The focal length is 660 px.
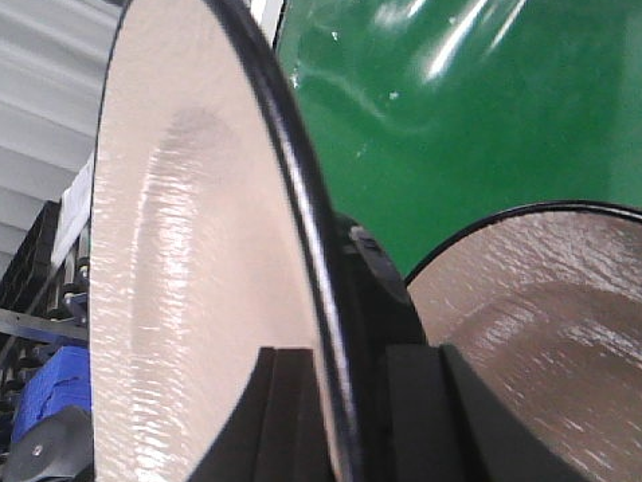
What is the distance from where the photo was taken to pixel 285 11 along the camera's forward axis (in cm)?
113.1

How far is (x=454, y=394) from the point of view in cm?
9.5

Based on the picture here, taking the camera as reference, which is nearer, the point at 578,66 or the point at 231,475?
the point at 231,475

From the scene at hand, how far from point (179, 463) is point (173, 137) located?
104 mm

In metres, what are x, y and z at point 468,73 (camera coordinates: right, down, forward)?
(0.152, -0.174, 0.672)

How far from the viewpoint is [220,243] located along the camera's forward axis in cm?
20.0

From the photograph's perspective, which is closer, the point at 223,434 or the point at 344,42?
the point at 223,434

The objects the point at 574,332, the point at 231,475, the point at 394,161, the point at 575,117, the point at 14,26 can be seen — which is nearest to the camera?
the point at 231,475

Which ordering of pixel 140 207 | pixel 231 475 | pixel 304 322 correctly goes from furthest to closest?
pixel 140 207 > pixel 304 322 > pixel 231 475

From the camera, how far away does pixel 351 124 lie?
0.83 meters

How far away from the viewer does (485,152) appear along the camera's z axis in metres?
0.60

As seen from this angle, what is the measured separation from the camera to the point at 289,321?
0.16m

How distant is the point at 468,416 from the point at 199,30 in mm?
100

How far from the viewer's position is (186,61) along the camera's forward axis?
166 mm

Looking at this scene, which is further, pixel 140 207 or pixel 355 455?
pixel 140 207

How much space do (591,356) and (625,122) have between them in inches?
11.46

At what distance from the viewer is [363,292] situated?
10.9 centimetres

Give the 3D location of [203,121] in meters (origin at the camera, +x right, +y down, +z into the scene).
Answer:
(-0.032, -0.032, 0.178)

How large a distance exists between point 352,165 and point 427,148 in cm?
11.0

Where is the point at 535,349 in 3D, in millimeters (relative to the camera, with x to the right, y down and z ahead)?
(89, 45, 272)

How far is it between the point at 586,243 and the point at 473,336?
65 millimetres

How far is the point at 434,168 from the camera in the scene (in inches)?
25.60

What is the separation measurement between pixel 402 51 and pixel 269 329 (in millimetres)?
679
